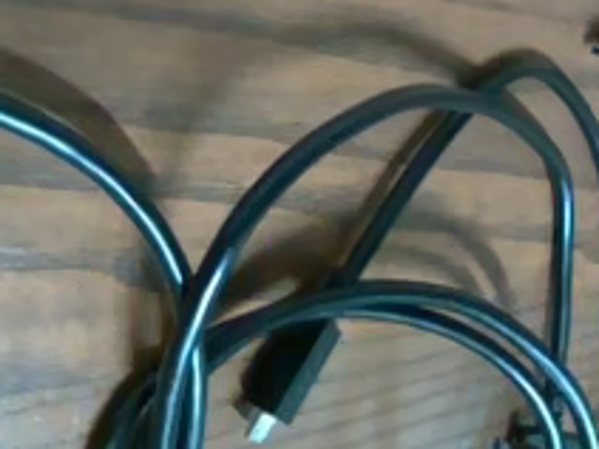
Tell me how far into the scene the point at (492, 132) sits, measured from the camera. Approximately 20.7 centimetres.
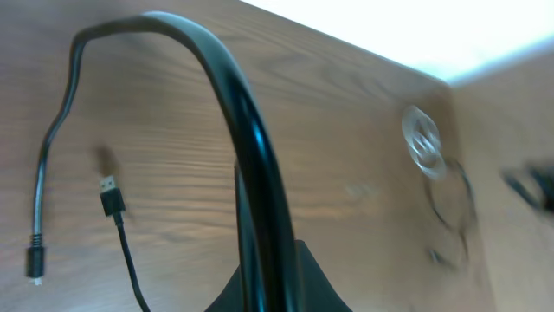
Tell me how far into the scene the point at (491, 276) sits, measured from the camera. Approximately 76.7 centimetres.
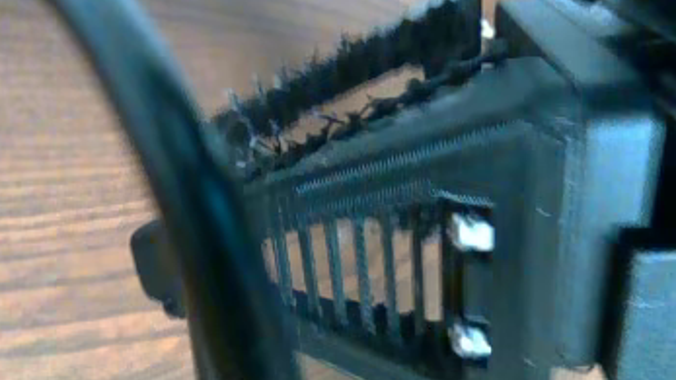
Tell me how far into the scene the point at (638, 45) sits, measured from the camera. Approximately 11.1 centimetres.
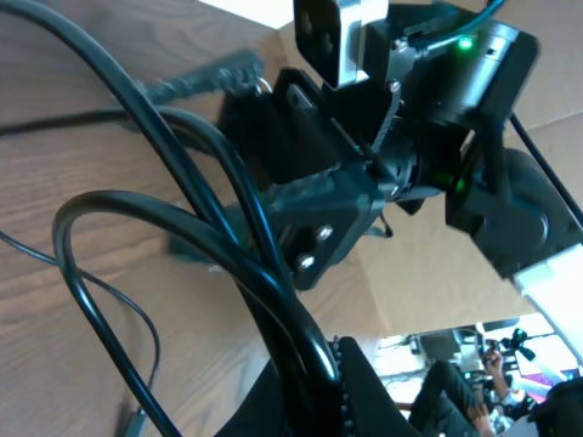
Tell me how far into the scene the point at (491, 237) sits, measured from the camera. Approximately 23.8 centimetres.
